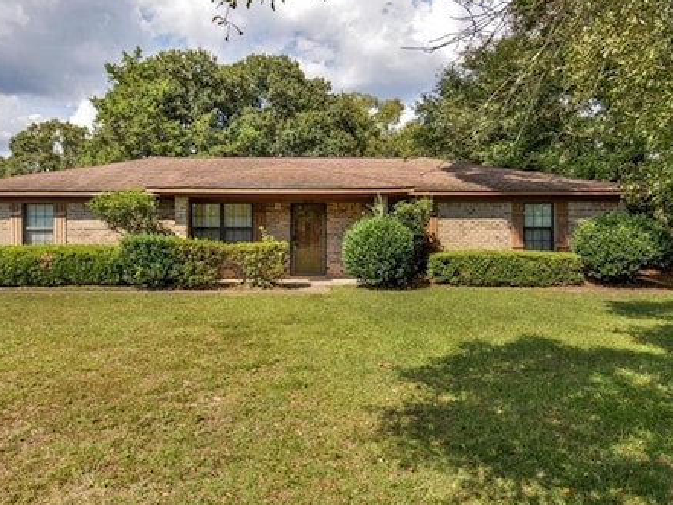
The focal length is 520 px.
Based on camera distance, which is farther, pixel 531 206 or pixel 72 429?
pixel 531 206

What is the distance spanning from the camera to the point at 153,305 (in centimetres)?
1001

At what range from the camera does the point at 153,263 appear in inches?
477

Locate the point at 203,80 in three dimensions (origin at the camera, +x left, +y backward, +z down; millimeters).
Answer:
(8166, -31235, -10577)

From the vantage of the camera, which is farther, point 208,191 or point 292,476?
point 208,191

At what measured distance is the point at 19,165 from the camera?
162 feet

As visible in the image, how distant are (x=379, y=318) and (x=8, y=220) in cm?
1151

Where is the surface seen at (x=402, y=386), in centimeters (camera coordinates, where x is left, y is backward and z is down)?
(-67, -550, 138)

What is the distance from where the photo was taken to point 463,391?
5.39 meters

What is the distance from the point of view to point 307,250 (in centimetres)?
1503

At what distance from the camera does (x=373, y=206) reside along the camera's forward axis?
13.9m

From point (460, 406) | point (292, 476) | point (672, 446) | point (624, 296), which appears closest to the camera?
point (292, 476)

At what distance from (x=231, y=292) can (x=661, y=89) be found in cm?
904

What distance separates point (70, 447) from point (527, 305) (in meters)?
8.68

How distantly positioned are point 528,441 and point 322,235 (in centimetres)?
1115

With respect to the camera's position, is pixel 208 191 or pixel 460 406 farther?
pixel 208 191

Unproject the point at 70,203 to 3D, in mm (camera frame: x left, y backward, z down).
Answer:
(7516, -14315, -1383)

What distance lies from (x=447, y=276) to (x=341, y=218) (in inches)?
137

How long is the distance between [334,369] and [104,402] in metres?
2.45

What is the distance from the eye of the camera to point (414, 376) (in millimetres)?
5864

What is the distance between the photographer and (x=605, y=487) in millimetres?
3551

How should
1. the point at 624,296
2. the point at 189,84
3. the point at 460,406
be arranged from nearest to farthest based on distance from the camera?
the point at 460,406 < the point at 624,296 < the point at 189,84

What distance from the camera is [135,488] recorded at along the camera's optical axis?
335 cm
